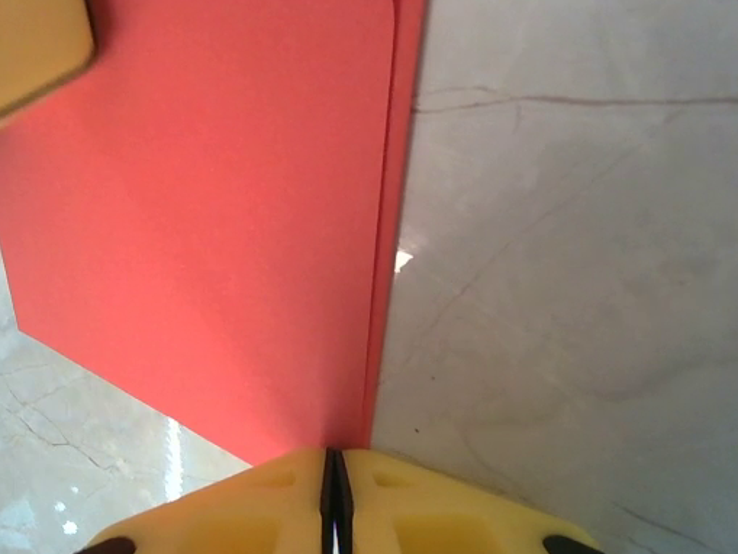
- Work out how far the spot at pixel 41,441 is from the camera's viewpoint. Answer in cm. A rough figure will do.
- The camera is separated from the spot at pixel 41,441 by 15 cm.
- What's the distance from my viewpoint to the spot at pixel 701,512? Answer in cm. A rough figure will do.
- Relative to the camera, the spot at pixel 701,512 sits at a depth of 7 cm.
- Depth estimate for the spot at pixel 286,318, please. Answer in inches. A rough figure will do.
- In this image, the depth of the spot at pixel 286,318 is roughly 3 in.
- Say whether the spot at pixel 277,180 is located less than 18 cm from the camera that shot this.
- Yes
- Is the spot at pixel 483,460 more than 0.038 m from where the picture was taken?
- Yes
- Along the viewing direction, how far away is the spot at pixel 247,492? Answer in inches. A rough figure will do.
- Relative to the camera, the spot at pixel 247,492 sits at a depth of 3 in.
